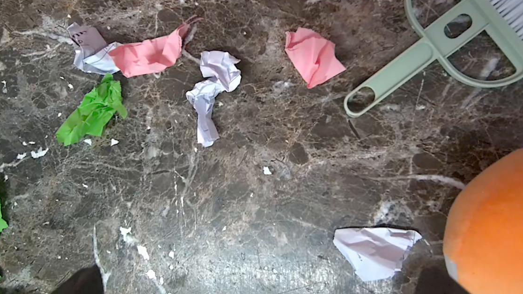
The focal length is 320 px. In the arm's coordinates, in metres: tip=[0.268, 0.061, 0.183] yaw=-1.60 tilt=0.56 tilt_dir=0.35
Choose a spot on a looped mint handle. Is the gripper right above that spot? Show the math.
Looped mint handle: at (436, 45)
Spot straight below the gripper: (300, 182)
Error right in the picture ≈ 0.104 m
Error up in the picture ≈ 0.101 m
Picture right, in the arm's axes = (cos(yaw), sin(yaw)) = (cos(-1.60), sin(-1.60)) = (-0.029, -1.000)
Picture up, in the arm's axes = (-sin(yaw), cos(yaw)) = (1.000, -0.029)
Move = error right × picture right + error up × picture up = 0.104 × (-0.029, -1.000) + 0.101 × (1.000, -0.029) = (0.098, -0.107) m
New position = tip + move = (0.268, 0.061) + (0.098, -0.107) = (0.366, -0.046) m
Distance to move = √(0.098² + (-0.107)²) = 0.145 m
Lined up (within 0.02 m)? 0.145 ≥ 0.02, so no
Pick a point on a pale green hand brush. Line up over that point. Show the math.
Pale green hand brush: at (511, 3)
Spot straight below the gripper: (300, 182)
Error right in the picture ≈ 0.154 m
Error up in the picture ≈ 0.128 m
Picture right, in the arm's axes = (cos(yaw), sin(yaw)) = (cos(-1.60), sin(-1.60)) = (-0.029, -1.000)
Picture up, in the arm's axes = (-sin(yaw), cos(yaw)) = (1.000, -0.029)
Move = error right × picture right + error up × picture up = 0.154 × (-0.029, -1.000) + 0.128 × (1.000, -0.029) = (0.124, -0.158) m
New position = tip + move = (0.268, 0.061) + (0.124, -0.158) = (0.392, -0.097) m
Distance to move = √(0.124² + (-0.158)²) = 0.201 m
Lined up already (within 0.02 m)? 0.201 ≥ 0.02, so no
